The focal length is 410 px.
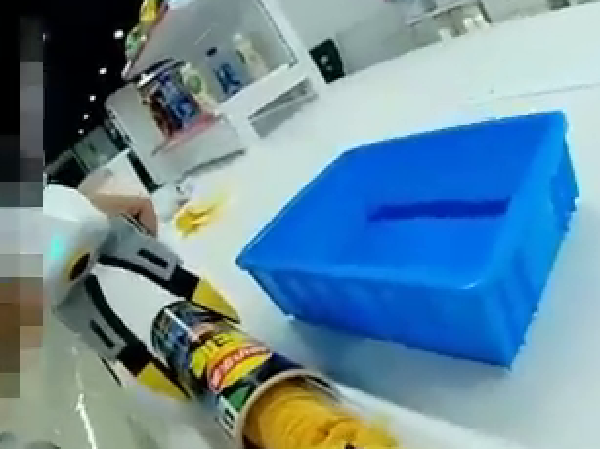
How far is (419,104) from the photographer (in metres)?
0.672

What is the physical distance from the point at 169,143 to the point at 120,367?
1.139 meters

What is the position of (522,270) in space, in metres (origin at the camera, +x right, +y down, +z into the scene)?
(0.114, 0.023, 0.189)

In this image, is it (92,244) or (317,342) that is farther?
(317,342)

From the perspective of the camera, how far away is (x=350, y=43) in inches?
111.36

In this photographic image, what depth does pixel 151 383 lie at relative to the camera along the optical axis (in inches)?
11.60

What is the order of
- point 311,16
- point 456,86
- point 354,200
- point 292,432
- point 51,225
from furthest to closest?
1. point 311,16
2. point 456,86
3. point 354,200
4. point 51,225
5. point 292,432

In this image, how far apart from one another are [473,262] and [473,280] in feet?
0.389

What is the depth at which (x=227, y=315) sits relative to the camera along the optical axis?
0.326 metres

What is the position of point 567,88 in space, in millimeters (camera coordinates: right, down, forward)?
(327, -178, 417)

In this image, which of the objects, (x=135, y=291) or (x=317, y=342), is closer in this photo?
(x=317, y=342)

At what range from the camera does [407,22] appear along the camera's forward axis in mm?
2555

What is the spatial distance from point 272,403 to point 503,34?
974mm

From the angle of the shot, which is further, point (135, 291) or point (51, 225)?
point (135, 291)

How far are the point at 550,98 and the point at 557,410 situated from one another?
1.327 ft

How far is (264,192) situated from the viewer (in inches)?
28.91

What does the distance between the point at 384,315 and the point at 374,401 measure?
5.4cm

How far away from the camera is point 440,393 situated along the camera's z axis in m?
0.208

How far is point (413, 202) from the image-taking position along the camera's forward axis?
1.224 feet

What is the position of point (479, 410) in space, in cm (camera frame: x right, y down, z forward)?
(9.1, 9.7, 18.3)

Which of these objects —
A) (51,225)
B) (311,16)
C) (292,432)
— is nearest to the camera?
(292,432)

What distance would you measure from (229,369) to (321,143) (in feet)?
2.074

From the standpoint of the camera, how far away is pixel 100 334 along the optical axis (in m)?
0.287
